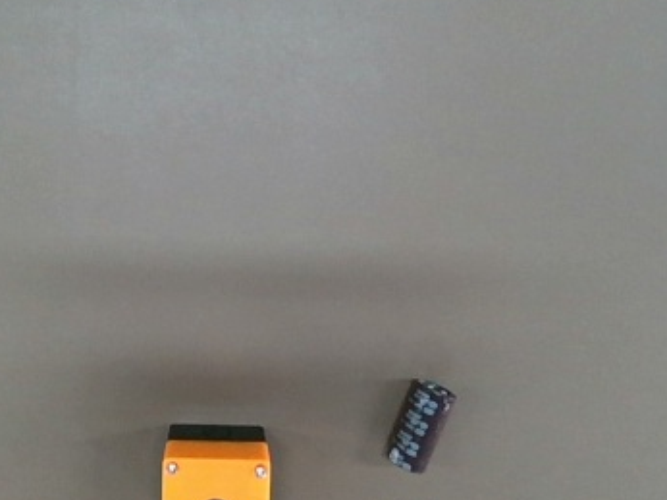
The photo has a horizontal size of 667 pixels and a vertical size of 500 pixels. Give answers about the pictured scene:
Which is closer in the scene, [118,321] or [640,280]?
[118,321]

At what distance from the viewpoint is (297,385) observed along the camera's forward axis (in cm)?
55.2

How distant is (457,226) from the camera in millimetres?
551

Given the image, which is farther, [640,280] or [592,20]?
[640,280]

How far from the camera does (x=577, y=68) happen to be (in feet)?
1.792

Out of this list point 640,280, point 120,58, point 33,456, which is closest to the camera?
point 120,58

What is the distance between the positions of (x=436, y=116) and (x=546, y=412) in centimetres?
23.6

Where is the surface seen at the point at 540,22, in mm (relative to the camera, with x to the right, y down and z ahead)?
(141, -157, 537)

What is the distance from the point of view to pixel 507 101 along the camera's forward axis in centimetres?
54.3

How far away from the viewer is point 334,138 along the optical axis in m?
0.528

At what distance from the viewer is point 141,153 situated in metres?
0.509

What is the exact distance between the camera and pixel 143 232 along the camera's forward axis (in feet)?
1.698

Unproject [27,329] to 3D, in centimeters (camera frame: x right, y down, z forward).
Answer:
(-22.1, 5.7, 51.6)

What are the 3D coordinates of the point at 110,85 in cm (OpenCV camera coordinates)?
(-15.3, -11.3, 49.9)

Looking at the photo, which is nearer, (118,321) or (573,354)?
(118,321)

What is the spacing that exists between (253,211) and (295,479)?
0.674ft

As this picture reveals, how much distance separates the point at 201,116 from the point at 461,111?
182 mm

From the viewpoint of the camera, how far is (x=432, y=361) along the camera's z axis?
1.852 ft

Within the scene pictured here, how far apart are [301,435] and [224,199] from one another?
0.606 feet

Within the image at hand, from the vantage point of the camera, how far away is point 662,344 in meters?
0.588

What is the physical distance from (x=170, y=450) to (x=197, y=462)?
0.081 ft

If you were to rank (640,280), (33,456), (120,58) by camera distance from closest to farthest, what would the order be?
1. (120,58)
2. (33,456)
3. (640,280)

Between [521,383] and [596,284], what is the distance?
90mm
